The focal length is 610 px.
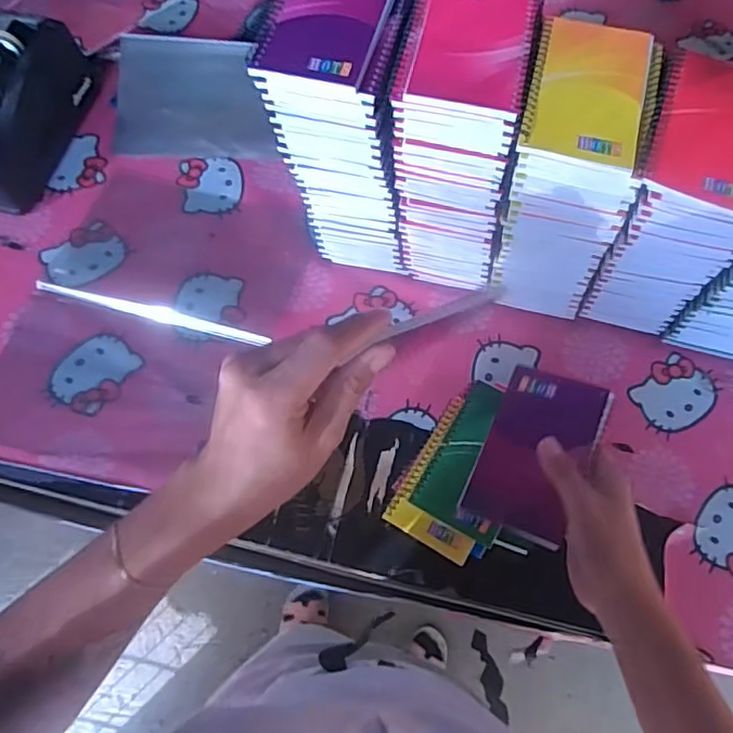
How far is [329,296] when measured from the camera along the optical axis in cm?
66.8

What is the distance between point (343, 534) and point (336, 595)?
2.927 feet

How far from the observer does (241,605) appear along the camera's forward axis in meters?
1.435

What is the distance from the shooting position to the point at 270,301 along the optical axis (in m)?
0.671

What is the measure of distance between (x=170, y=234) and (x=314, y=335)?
1.511 feet

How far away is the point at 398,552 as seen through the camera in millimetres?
557

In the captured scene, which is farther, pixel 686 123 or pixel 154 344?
pixel 154 344

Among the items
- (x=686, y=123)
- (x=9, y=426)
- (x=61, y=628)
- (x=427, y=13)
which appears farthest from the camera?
(x=9, y=426)

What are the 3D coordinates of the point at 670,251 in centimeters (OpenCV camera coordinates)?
(25.0, -9.5, 47.1)

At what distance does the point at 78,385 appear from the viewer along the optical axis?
2.119ft

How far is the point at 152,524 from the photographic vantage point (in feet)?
1.181

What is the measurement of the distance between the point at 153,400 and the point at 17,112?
35.0cm

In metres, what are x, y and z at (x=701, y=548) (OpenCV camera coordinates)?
(0.311, 0.169, 0.532)

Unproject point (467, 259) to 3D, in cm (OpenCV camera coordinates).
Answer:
(10.3, -10.6, 59.5)

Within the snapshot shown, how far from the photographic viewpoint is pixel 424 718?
0.315 m

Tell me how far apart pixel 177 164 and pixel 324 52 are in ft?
1.167

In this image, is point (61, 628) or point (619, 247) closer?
point (61, 628)

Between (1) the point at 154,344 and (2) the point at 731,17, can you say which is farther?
(2) the point at 731,17

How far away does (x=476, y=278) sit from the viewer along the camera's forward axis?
620 mm

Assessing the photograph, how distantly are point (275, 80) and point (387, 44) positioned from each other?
8.8cm

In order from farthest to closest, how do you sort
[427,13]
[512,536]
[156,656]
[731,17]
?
[156,656] → [731,17] → [512,536] → [427,13]

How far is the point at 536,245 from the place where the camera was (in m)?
0.515

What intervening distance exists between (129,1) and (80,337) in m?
0.561
